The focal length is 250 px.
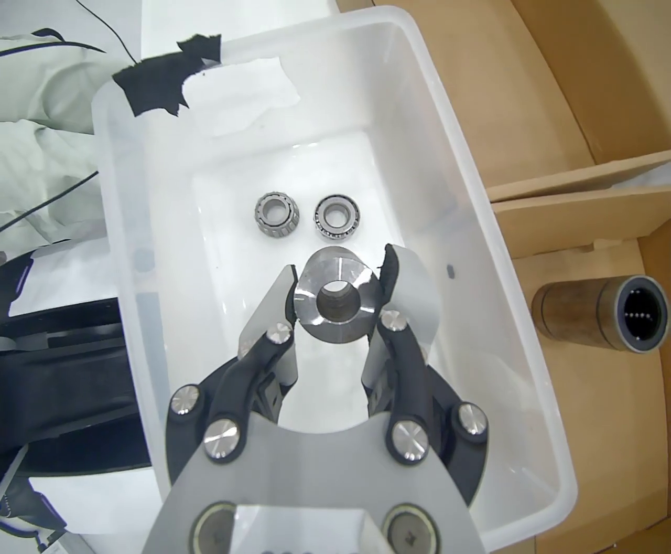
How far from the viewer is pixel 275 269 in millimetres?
217

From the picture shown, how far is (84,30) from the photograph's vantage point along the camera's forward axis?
853mm

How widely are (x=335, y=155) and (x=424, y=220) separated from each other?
10.5cm

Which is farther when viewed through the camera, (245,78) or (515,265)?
(515,265)

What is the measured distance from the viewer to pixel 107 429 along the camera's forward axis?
449mm

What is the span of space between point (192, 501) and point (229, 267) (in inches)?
7.30

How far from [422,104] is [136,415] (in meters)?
0.677

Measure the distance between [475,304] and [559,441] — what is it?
0.077m

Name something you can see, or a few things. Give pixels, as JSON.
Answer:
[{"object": "short silver metal bushing", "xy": [336, 302]}, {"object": "clear plastic bin", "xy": [451, 136]}]

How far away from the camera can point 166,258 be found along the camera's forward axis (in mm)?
219

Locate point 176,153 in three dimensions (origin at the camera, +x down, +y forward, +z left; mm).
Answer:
(-93, 204, 124)

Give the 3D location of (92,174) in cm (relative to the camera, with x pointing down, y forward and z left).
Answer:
(-13.9, 36.3, 35.7)

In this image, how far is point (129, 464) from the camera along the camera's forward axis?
407 mm

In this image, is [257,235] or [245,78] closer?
[245,78]

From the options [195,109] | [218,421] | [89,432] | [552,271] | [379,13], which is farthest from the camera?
[89,432]

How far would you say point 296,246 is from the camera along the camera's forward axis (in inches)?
8.64

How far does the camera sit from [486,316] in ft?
0.454

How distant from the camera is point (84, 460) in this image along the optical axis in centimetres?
40.0
